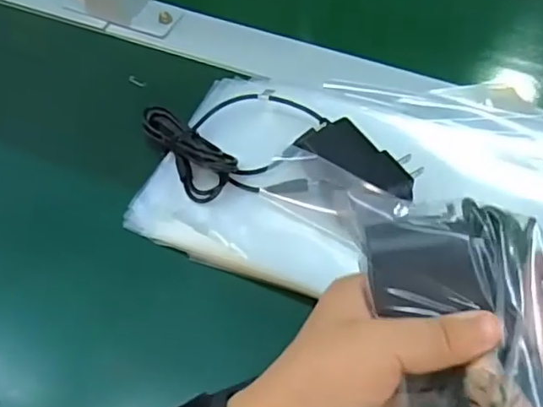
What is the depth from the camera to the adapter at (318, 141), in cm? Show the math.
Opposite edges: (144, 111), (411, 199)
Real span across the view ≈ 19.0 cm
Apparent span = sqrt((411 - 144)^2 + (199 - 111)^2) = 281 px
Focal length ≈ 580 px
Depth = focal length * real span / apparent span = 580 * 19.0 / 281 = 39.2 cm
